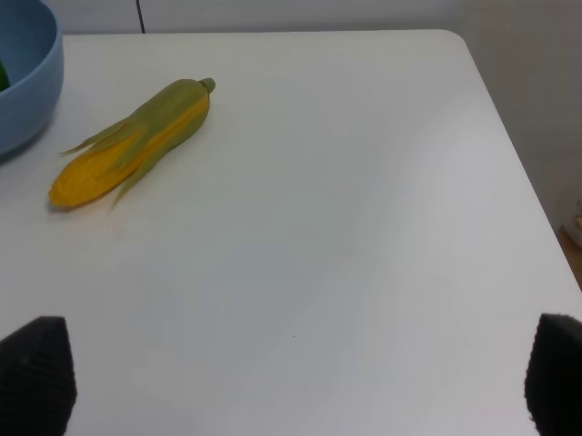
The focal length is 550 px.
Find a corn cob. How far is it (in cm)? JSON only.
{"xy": [128, 149], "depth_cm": 46.6}
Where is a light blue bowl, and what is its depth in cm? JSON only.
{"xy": [31, 34], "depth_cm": 53.0}
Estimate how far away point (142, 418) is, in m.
0.350
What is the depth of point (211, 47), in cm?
62.3
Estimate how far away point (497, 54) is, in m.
0.659
